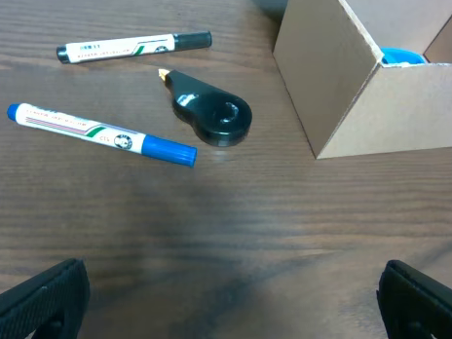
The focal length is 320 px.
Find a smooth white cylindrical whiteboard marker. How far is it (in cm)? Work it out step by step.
Position in the image: (74, 53)
Opposite edges: (56, 54), (212, 40)
Apparent size = sqrt((212 - 56)**2 + (54 - 40)**2) = 157 px
Real size ~ 14.0 cm
Distance = focal length * real size / apparent size = 320 * 14.0 / 157 = 28.5 cm
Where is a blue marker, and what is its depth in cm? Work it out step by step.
Position in the image: (91, 131)
Opposite edges: (7, 109), (195, 158)
Apparent size = sqrt((195 - 7)**2 + (158 - 109)**2) = 194 px
Real size ~ 14.0 cm
Distance = focal length * real size / apparent size = 320 * 14.0 / 194 = 23.1 cm
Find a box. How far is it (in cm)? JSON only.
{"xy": [375, 106], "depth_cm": 21.1}
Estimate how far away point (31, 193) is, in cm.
21.0
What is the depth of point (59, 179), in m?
0.218
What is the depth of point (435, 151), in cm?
28.5
